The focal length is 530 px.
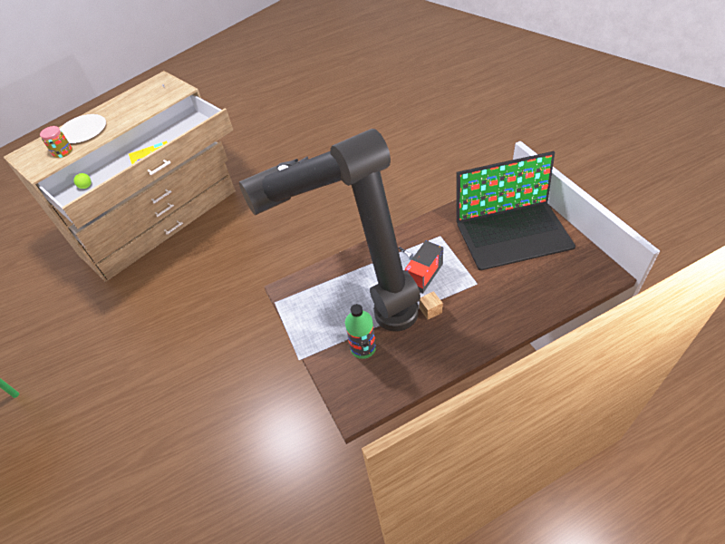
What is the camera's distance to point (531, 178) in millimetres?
1601

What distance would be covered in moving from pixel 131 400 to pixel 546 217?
178.5 cm

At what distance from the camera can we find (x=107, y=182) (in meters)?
2.136

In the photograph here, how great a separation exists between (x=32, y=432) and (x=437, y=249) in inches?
72.43

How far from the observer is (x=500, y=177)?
1575 millimetres

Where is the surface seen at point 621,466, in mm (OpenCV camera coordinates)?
(913, 686, 1859)

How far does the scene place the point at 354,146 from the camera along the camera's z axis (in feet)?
3.697

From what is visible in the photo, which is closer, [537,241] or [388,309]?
[388,309]

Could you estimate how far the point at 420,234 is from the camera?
5.438 ft

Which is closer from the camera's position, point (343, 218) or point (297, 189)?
point (297, 189)

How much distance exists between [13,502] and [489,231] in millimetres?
2001

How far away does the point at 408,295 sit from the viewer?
136.7cm

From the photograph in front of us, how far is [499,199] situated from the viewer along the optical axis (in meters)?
1.632

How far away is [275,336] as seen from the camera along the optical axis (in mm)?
2343

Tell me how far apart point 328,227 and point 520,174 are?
4.388 ft

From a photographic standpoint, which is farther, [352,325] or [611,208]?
[611,208]

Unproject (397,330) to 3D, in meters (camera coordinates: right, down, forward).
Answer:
(0.095, 0.158, 1.427)

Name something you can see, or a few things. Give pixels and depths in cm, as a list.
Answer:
- laptop [509,212]: 166.5 cm
- bottle [360,332]: 129.6 cm
- box [425,264]: 147.4 cm
- block [430,306]: 142.2 cm
